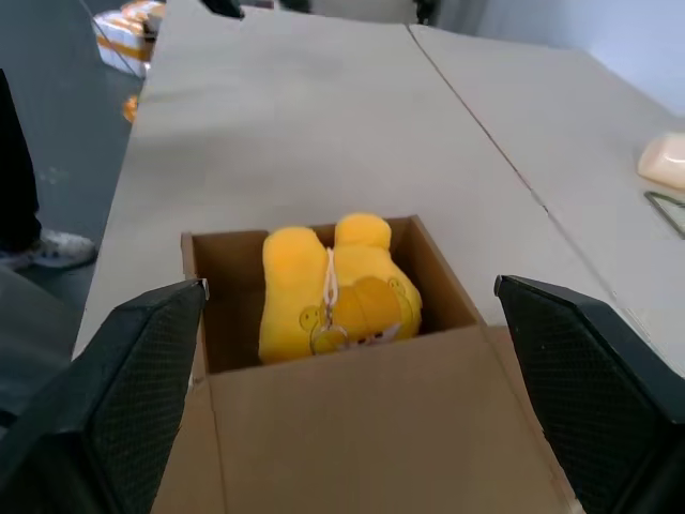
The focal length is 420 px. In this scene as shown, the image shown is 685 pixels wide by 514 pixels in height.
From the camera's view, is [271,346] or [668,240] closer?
[271,346]

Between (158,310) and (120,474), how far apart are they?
27 millimetres

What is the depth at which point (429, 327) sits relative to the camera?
0.26 m

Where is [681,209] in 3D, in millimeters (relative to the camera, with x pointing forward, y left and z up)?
(446, -370, 49)

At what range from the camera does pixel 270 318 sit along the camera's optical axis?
0.22m

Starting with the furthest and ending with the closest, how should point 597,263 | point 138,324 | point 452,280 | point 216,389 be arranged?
1. point 597,263
2. point 452,280
3. point 216,389
4. point 138,324

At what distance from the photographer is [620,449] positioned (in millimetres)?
61

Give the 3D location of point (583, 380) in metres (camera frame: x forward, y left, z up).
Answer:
(0.069, -0.041, -0.021)

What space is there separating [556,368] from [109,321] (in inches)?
3.13

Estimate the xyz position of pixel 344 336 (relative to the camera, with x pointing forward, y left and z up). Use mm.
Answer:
(211, -5, -41)

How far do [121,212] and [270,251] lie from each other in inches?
6.43

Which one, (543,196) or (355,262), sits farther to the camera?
(543,196)

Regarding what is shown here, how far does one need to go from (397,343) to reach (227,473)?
105mm

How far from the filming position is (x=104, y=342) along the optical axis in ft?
0.22

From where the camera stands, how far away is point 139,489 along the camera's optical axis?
0.07 m

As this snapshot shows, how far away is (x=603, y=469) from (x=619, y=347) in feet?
0.06

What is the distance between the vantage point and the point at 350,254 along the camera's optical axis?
0.787 ft

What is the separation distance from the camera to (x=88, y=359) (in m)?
0.06

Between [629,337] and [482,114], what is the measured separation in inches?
21.08

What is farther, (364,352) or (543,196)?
(543,196)

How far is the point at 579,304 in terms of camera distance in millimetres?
73

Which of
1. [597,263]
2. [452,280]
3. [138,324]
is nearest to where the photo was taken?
[138,324]

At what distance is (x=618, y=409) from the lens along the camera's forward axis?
0.202 feet
